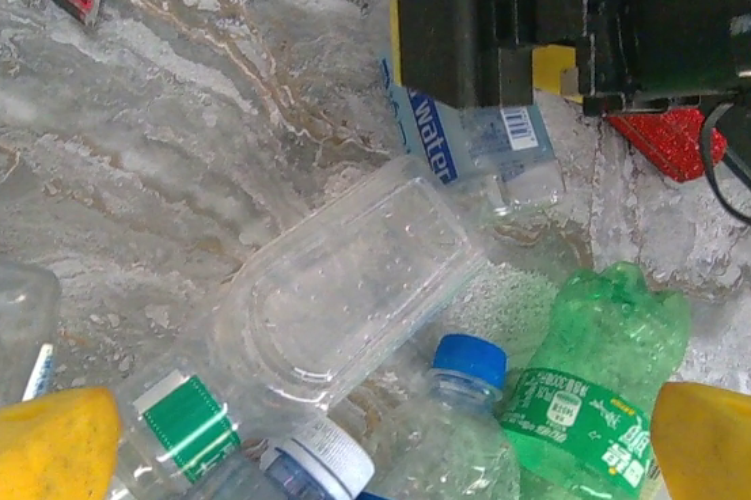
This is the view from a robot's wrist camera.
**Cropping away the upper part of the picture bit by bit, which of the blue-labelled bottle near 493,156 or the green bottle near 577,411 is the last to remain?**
the green bottle

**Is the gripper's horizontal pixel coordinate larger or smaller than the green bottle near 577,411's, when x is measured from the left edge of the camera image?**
smaller

